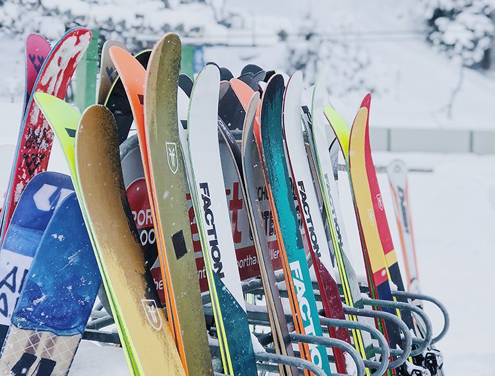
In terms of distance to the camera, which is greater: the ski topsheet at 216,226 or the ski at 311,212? The ski
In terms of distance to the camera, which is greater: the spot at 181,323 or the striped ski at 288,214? The striped ski at 288,214
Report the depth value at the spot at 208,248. Approx. 2.26 m
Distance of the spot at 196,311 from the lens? Approx. 2.20 m
